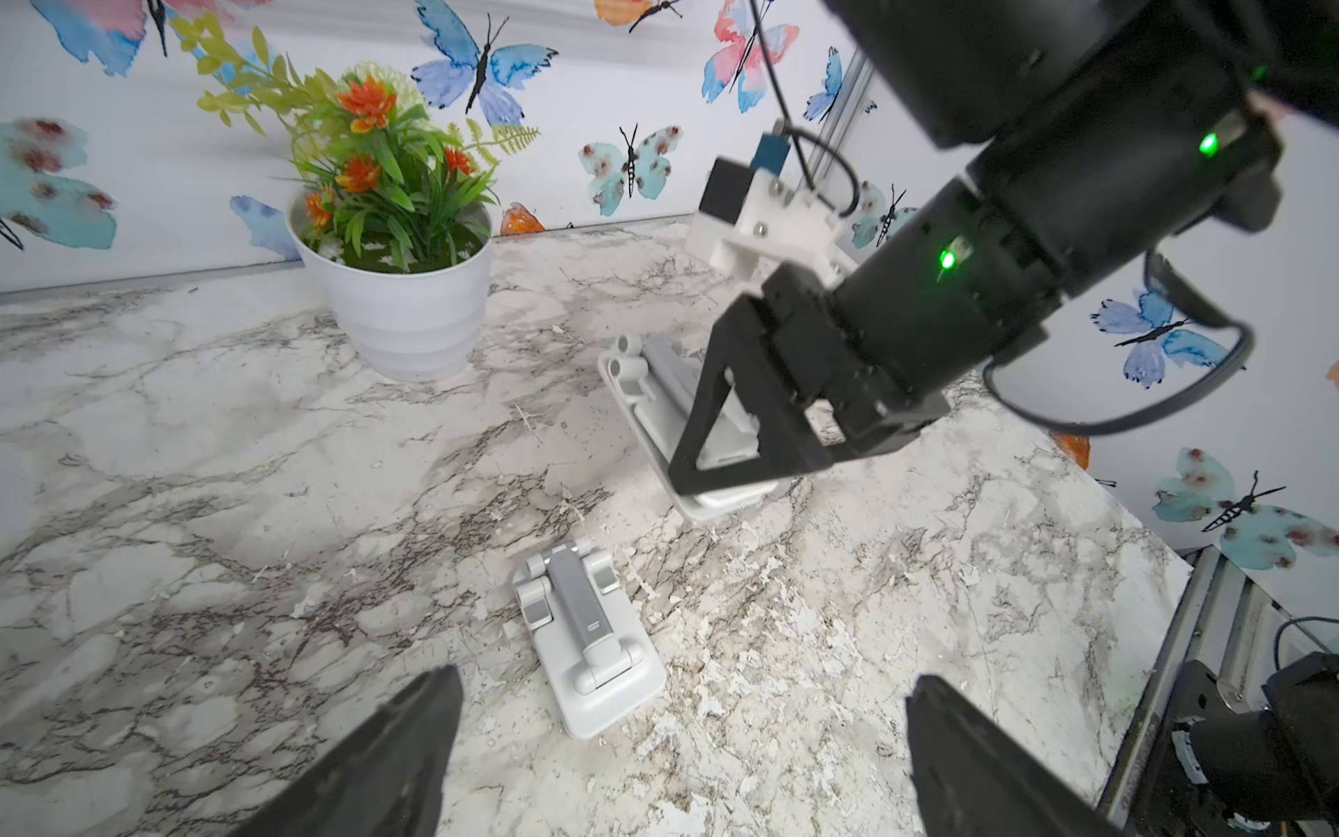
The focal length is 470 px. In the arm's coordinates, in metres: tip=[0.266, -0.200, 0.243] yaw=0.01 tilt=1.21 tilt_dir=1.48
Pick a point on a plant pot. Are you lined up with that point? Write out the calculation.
Plant pot: pixel (411, 318)
Spot straight below the gripper: (567, 807)
Error right in the picture ~ -0.156 m
Error up in the picture ~ 0.250 m
Picture right, in the arm's axes = (cos(yaw), sin(yaw)) = (cos(0.01), sin(0.01)) = (1.000, 0.010)
Picture up, in the arm's axes = (-sin(yaw), cos(yaw)) = (-0.010, 1.000)
Move = error right * picture right + error up * picture up = -0.156 * (1.000, 0.010) + 0.250 * (-0.010, 1.000) = (-0.159, 0.248) m
New position = tip + move = (0.266, -0.200) + (-0.159, 0.248) = (0.107, 0.048) m
Distance to move = sqrt((-0.159)**2 + 0.248**2) = 0.295 m
Lined up (within 0.02 m)? 0.295 >= 0.02, so no
